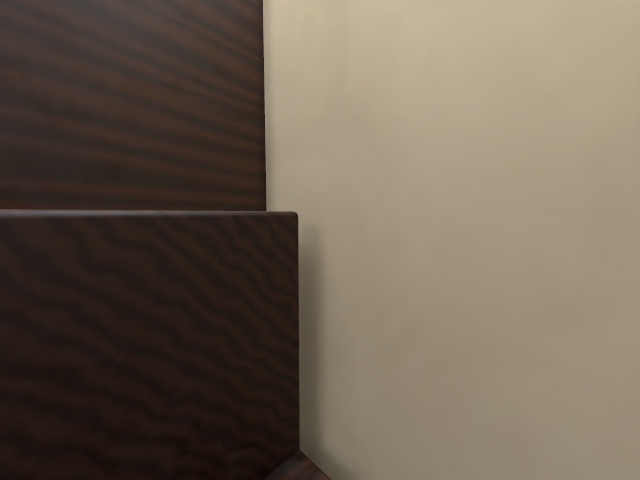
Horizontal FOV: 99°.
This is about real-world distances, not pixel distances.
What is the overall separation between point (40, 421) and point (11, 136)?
1.242 ft

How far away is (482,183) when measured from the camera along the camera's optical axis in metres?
0.352

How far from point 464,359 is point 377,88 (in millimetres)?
432

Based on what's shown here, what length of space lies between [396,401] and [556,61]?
50.9 centimetres

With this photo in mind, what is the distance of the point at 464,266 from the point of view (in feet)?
1.226

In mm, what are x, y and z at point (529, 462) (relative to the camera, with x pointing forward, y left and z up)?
(336, -256, -272)

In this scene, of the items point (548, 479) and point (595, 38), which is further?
point (548, 479)

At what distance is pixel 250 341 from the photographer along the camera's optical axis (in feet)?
1.494

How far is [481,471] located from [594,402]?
0.181 metres

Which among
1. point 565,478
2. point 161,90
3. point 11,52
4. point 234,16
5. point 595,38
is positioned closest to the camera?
point 595,38

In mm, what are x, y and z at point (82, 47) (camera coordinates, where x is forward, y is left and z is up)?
(433, 374, 303)

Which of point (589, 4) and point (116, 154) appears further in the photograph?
point (116, 154)

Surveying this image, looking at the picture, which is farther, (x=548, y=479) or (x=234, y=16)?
(x=234, y=16)

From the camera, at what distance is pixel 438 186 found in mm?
391

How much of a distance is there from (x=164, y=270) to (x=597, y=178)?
0.500 metres

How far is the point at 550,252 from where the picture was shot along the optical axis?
30.9cm

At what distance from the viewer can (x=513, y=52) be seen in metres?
0.320

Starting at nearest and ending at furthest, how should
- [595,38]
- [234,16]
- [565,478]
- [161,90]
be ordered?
[595,38] → [565,478] → [161,90] → [234,16]

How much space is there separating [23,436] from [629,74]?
687 millimetres

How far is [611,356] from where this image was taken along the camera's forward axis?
0.280 m

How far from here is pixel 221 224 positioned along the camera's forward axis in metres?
0.406

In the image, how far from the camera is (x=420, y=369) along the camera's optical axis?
1.408 feet

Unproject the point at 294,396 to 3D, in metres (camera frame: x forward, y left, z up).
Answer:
(0.535, 0.050, -0.305)
